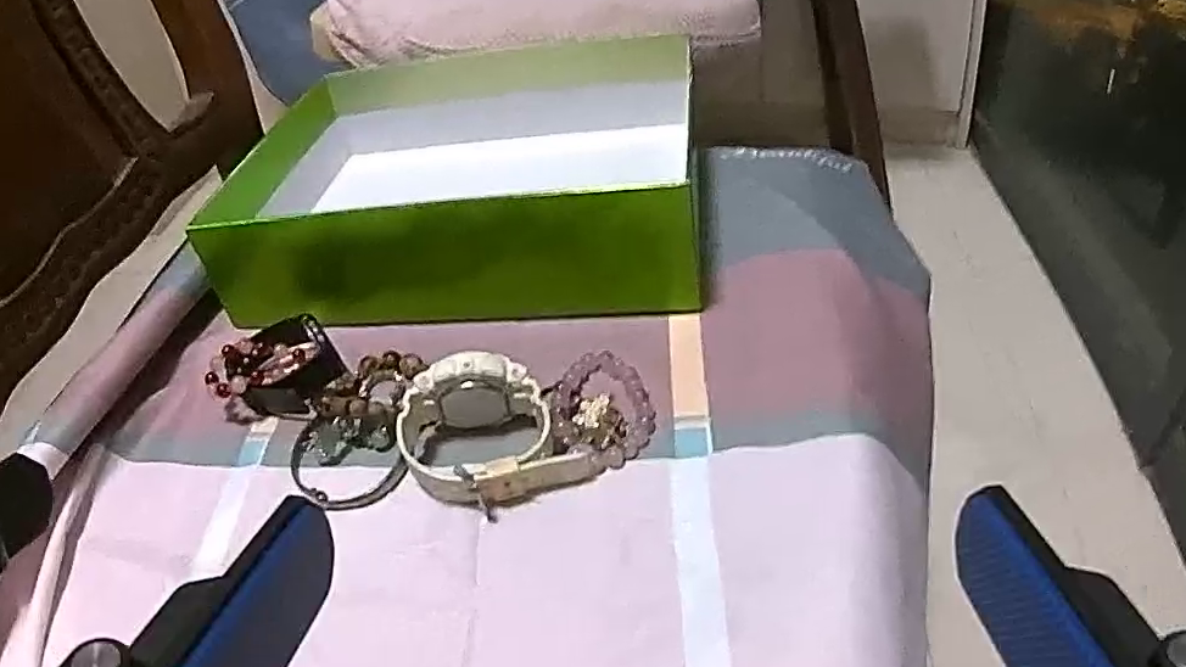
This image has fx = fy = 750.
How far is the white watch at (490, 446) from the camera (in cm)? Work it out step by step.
Physical size ≈ 6.6 cm
Endpoints: (426, 370), (530, 494)
Size in pixels = √((530 − 426)² + (494 − 370)²) = 162 px
Depth = focal length × physical size / size in pixels = 750 × 6.6 / 162 = 30.6 cm
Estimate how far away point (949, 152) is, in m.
1.346
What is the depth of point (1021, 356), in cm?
92.0
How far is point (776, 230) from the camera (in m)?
0.406
